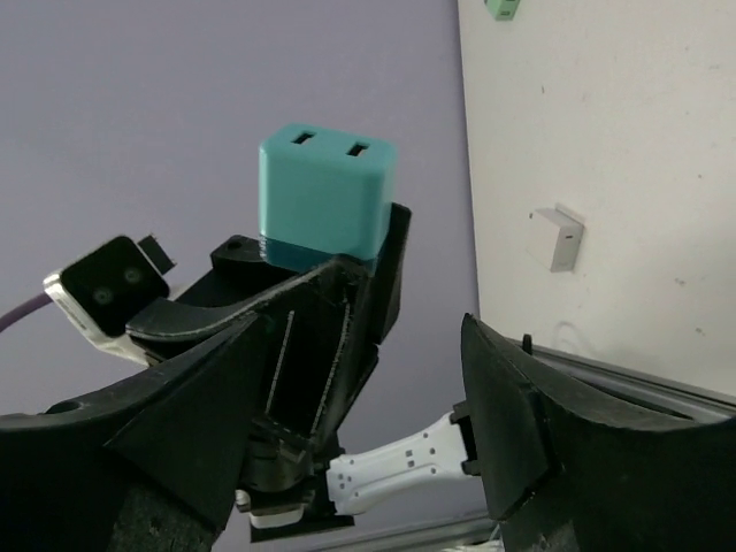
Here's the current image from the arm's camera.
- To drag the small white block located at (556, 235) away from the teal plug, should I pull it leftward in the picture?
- No.
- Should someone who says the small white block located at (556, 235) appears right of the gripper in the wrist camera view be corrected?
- No.
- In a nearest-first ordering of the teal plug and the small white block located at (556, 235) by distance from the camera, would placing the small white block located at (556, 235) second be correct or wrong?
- Correct.
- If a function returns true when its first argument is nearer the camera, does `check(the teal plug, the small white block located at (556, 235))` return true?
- Yes.
